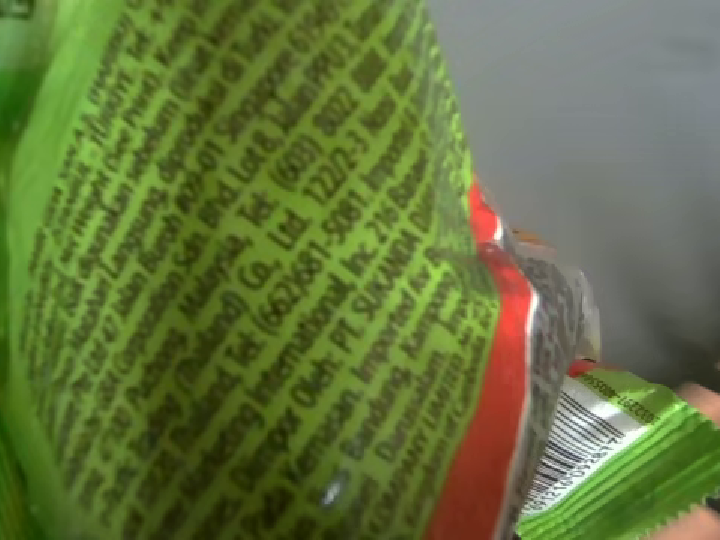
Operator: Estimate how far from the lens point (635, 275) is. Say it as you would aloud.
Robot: Six inches.
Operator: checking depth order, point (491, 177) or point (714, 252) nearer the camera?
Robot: Point (491, 177).
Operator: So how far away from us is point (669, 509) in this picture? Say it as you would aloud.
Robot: Three inches.
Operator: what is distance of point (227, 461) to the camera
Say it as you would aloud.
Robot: Two inches.
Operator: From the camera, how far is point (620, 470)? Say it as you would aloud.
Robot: Three inches.
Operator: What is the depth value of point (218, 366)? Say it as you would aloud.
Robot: Two inches.
